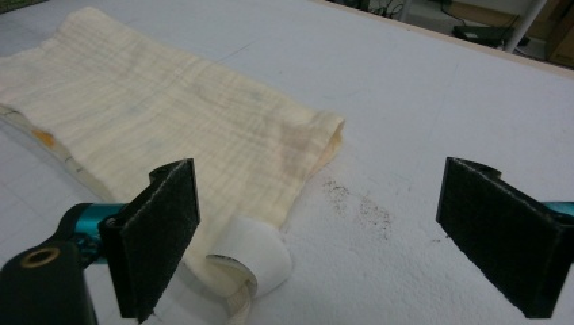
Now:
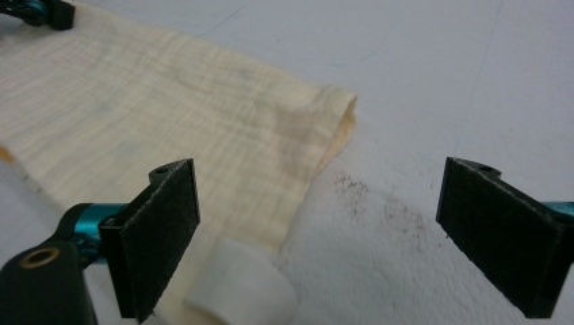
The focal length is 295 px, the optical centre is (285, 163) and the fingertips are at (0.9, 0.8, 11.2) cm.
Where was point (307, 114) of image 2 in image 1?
[306, 129]
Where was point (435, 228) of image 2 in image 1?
[398, 222]
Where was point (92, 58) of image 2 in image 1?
[122, 69]
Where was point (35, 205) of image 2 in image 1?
[72, 183]
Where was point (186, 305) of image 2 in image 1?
[207, 260]
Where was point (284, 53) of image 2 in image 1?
[288, 83]
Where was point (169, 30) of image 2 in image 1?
[193, 54]
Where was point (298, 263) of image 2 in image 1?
[292, 241]
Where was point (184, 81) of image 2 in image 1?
[205, 97]
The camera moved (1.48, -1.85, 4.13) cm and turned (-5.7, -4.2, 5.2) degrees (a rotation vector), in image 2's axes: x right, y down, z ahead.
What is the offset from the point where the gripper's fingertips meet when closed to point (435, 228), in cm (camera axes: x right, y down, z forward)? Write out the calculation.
In image 1: (398, 222)
Lens distortion: small
With the camera's turn undone = (398, 222) rotated by (5.7, 4.2, -5.2) degrees = (426, 182)
Shift in y = 182 - 228 = -46 px
Pixels from centre = 182 - 163 = 19 px
Depth = (focal length * move down - pixels from centre * move ahead) / shift = (295 * (-1.85) - 19 * 4.13) / (-46) = (-545.75 - 78.47) / (-46) = -624.22 / (-46) = 13.6 cm
Right of the camera = (x - centre x) * depth / focal length = (435 - 285) * 13.6 / 295 = 6.9 cm
Down from the camera = (y - centre y) * depth / focal length = (228 - 163) * 13.6 / 295 = 3.0 cm
From the fingertips = (right, down, depth) - fingertips = (6.9, 3.0, 13.6) - (0.9, 0.8, 11.2) = (6.0, 2.2, 2.4) cm
Is that point where the fingertips would close? no
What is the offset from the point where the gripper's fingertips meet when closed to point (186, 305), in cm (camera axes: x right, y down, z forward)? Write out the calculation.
In image 1: (207, 260)
Lens distortion: small
With the camera's turn undone = (207, 260) rotated by (5.7, 4.2, -5.2) degrees = (239, 233)
Shift in y = 233 - 305 = -72 px
Pixels from centre = 233 - 163 = 70 px
Depth = (focal length * move down - pixels from centre * move ahead) / shift = (295 * (-1.85) - 70 * 4.13) / (-72) = (-545.75 - 289.1) / (-72) = -834.85 / (-72) = 11.6 cm
Right of the camera = (x - centre x) * depth / focal length = (186 - 285) * 11.6 / 295 = -3.9 cm
Down from the camera = (y - centre y) * depth / focal length = (305 - 163) * 11.6 / 295 = 5.6 cm
From the fingertips = (right, down, depth) - fingertips = (-3.9, 5.6, 11.6) - (0.9, 0.8, 11.2) = (-4.8, 4.8, 0.4) cm
Is that point where the fingertips would close? no
